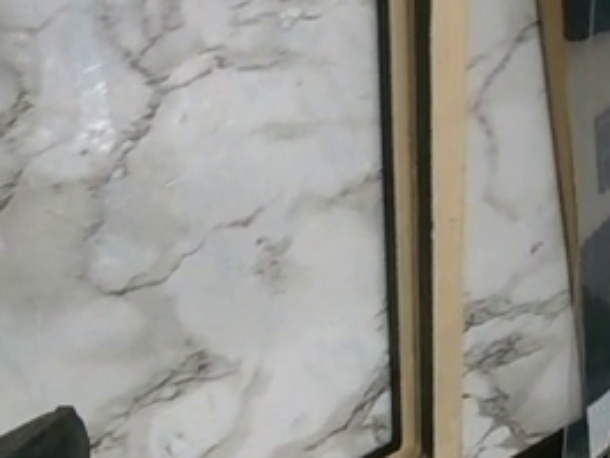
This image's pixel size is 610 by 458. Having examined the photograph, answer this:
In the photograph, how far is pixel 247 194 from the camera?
28.1 cm

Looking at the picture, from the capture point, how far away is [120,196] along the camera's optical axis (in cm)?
25.7

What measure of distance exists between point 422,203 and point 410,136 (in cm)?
2.3

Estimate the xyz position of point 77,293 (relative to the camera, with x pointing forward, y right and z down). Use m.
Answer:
(0.258, -0.063, 0.018)

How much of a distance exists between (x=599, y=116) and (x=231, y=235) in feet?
0.546

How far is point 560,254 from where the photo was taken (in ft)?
1.253

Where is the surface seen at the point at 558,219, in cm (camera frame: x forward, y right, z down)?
(37.3, 10.6, -0.4)

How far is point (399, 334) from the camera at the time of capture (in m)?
0.331

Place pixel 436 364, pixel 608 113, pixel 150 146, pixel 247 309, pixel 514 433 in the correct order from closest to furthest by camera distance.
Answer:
pixel 150 146 → pixel 247 309 → pixel 436 364 → pixel 608 113 → pixel 514 433

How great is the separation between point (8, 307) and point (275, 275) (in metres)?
0.085

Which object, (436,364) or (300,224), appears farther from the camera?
(436,364)

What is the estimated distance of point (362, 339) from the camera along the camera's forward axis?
1.079 feet

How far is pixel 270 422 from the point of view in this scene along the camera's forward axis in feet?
1.036

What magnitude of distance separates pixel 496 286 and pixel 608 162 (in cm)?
7.1

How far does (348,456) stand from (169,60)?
0.170 metres

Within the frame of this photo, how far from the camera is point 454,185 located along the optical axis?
30.5 cm

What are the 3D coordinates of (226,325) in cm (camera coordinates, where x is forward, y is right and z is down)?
(29.1, -2.5, 3.1)

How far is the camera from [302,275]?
303mm

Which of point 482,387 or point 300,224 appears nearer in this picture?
point 300,224

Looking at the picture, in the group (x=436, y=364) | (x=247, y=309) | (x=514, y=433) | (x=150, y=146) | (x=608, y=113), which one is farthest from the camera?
(x=514, y=433)

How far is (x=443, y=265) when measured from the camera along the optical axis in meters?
0.314

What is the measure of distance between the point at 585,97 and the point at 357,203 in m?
0.109

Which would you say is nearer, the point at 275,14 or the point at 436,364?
the point at 275,14
